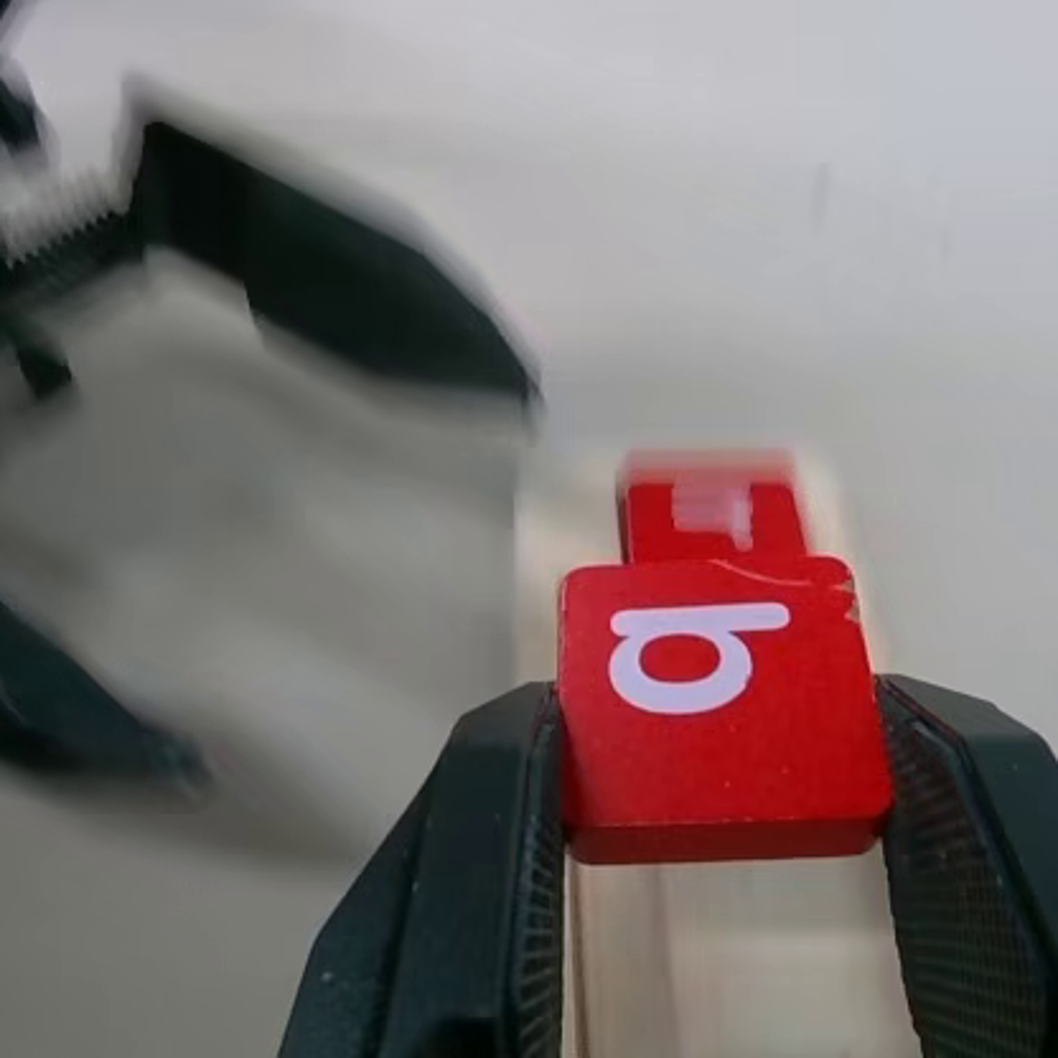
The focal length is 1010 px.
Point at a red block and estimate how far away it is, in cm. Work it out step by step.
Position in the image: (713, 675)
Opposite edges: (564, 716), (876, 703)
Apparent span = √((876 − 564)² + (716 − 703)²) = 312 px
True span ≈ 2.9 cm
Depth = focal length × true span / apparent span = 1010 × 2.9 / 312 = 9.4 cm
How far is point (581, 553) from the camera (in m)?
0.174
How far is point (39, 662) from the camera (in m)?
0.104
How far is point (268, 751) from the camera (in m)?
0.151
